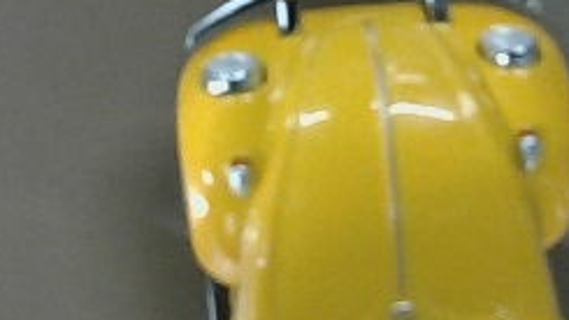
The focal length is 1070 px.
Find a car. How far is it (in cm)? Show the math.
Position in the image: (382, 140)
Opposite edges: (203, 266), (547, 260)
Apparent size = √((547 − 203)² + (266 − 260)²) = 344 px
True size ≈ 3.9 cm
Distance from the camera = focal length × true size ÷ apparent size = 1070 × 3.9 ÷ 344 = 12.1 cm
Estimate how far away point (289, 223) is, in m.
0.117
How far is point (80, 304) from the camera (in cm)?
14.8
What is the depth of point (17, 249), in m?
0.145
